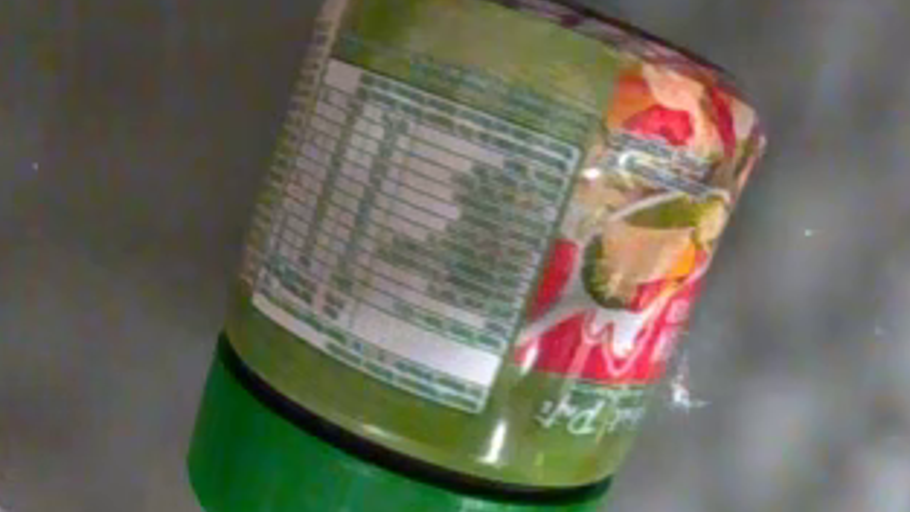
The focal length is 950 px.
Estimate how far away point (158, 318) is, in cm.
19.8
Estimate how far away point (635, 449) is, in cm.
18.7
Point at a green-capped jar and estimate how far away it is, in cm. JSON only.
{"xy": [516, 158], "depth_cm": 11.4}
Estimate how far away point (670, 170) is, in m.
0.12
